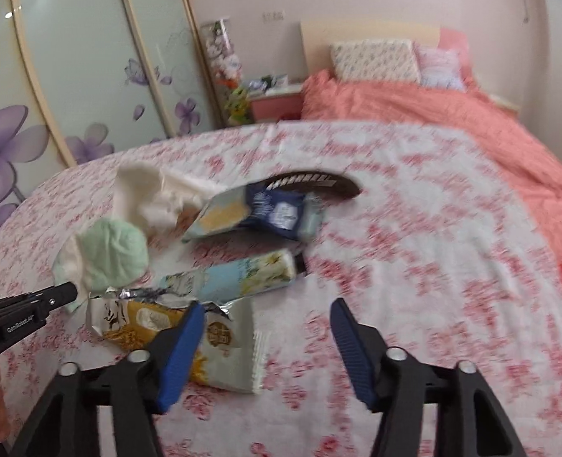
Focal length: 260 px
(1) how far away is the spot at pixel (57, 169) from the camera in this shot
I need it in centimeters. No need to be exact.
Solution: Approx. 70cm
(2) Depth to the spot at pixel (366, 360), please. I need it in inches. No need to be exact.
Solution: Approx. 3in
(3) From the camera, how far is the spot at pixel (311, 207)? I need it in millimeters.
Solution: Approx. 198mm
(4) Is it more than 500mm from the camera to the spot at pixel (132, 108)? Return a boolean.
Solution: True
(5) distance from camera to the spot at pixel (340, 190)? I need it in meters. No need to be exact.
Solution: Approx. 0.23m
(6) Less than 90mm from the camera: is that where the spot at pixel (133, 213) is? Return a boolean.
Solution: False
